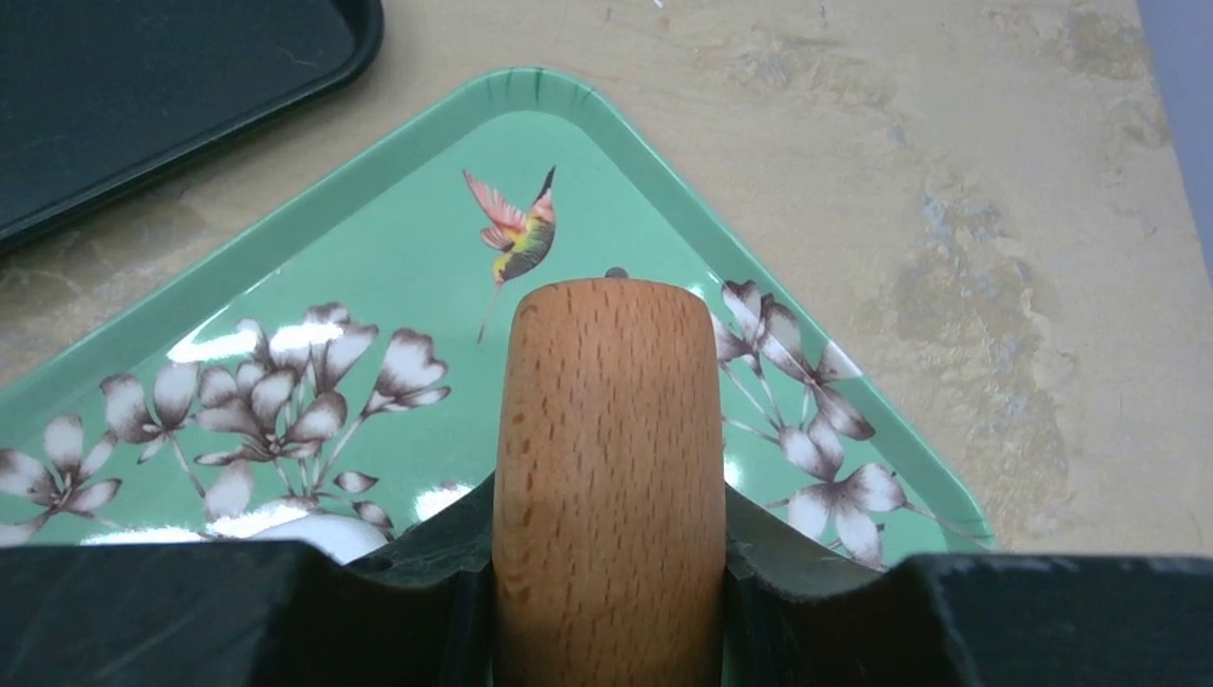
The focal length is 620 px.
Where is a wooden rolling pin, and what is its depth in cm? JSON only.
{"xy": [608, 497], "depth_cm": 8.3}
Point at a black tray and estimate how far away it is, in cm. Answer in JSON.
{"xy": [136, 78], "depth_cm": 25.6}
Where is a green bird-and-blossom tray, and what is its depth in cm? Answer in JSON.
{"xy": [275, 407], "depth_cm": 23.5}
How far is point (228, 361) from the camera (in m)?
0.24
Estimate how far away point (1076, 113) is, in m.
0.33
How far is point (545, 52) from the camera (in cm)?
29.0
